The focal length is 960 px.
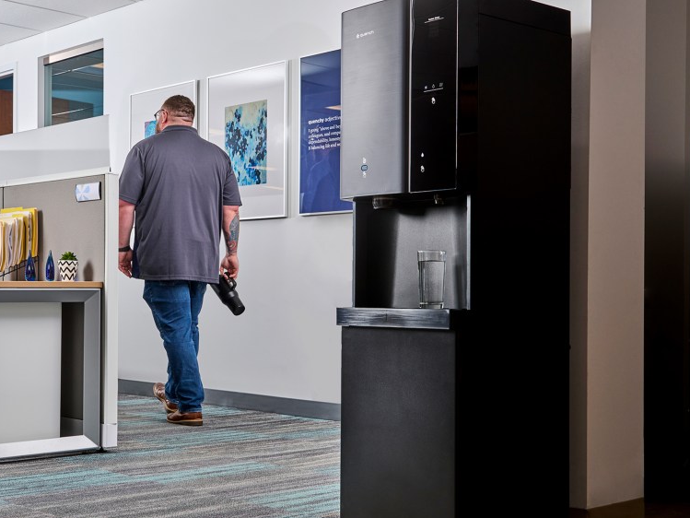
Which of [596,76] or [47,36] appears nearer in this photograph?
[596,76]

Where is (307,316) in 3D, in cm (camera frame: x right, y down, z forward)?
(-18, 28, 464)

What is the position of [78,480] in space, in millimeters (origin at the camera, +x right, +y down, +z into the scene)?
(-833, 693, 2974)

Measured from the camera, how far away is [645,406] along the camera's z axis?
9.99 feet

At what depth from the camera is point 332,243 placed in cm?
451

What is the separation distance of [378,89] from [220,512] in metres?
1.22

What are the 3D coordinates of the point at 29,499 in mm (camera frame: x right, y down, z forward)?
(-893, 681, 2688)

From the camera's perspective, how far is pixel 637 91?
2.47m

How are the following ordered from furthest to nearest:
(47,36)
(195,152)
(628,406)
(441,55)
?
1. (47,36)
2. (195,152)
3. (628,406)
4. (441,55)

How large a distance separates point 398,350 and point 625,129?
85 centimetres

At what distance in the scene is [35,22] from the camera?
240 inches

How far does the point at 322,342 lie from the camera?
454 centimetres

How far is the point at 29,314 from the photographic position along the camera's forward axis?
3.41 metres

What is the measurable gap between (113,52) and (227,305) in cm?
214

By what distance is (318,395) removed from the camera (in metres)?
4.54

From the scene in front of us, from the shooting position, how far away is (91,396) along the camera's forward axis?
3.49m

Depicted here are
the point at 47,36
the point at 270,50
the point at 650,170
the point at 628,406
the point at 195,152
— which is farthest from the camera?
the point at 47,36

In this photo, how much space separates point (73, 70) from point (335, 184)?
2.69 meters

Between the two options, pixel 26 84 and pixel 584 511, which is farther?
pixel 26 84

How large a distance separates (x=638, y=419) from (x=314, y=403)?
2.25 metres

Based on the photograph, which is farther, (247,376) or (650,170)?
(247,376)

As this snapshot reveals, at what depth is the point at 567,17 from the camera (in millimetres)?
2275

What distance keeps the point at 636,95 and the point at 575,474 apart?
3.14ft
